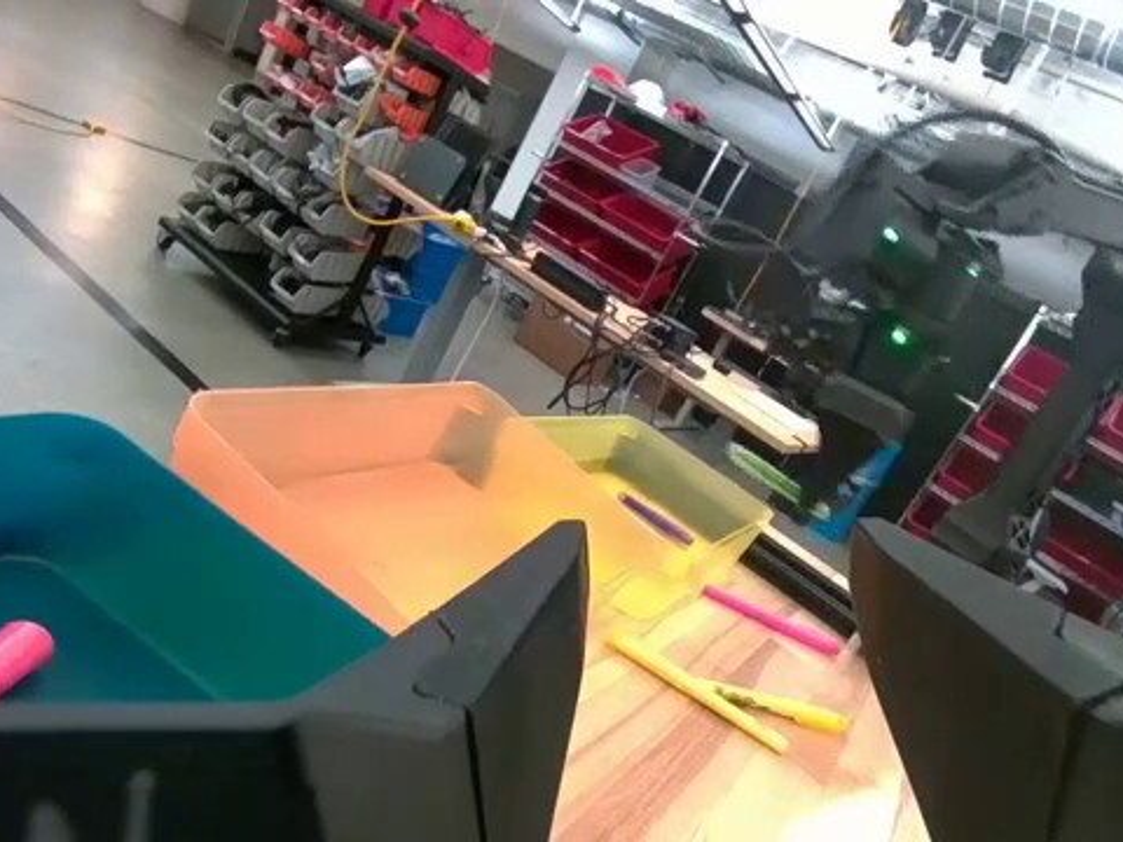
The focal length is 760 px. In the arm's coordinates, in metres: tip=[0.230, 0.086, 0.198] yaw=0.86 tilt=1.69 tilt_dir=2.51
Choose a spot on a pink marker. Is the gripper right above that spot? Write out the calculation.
Pink marker: pixel (12, 653)
Going straight down, the gripper lands: below the picture
Error right in the picture: about -0.153 m
Error up in the picture: about 0.129 m
Picture right, in the arm's axes = (cos(yaw), sin(yaw)) = (cos(0.86), sin(0.86)) = (0.652, 0.758)
Picture up, in the arm's axes = (-sin(yaw), cos(yaw)) = (-0.758, 0.652)
Move = error right * picture right + error up * picture up = -0.153 * (0.652, 0.758) + 0.129 * (-0.758, 0.652) = (-0.198, -0.032) m
New position = tip + move = (0.230, 0.086) + (-0.198, -0.032) = (0.032, 0.054) m
Distance to move = sqrt((-0.198)^2 + (-0.032)^2) = 0.201 m
Lined up (within 0.02 m)? 0.201 >= 0.02, so no
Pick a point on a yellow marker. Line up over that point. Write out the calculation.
Yellow marker: pixel (693, 688)
Going straight down, the gripper lands: below the picture
Error right in the picture: about 0.126 m
Error up in the picture: about 0.346 m
Picture right, in the arm's axes = (cos(yaw), sin(yaw)) = (cos(0.86), sin(0.86)) = (0.652, 0.758)
Picture up, in the arm's axes = (-sin(yaw), cos(yaw)) = (-0.758, 0.652)
Move = error right * picture right + error up * picture up = 0.126 * (0.652, 0.758) + 0.346 * (-0.758, 0.652) = (-0.180, 0.321) m
New position = tip + move = (0.230, 0.086) + (-0.180, 0.321) = (0.050, 0.407) m
Distance to move = sqrt((-0.180)^2 + 0.321^2) = 0.368 m
Lined up already (within 0.02 m)? 0.368 >= 0.02, so no
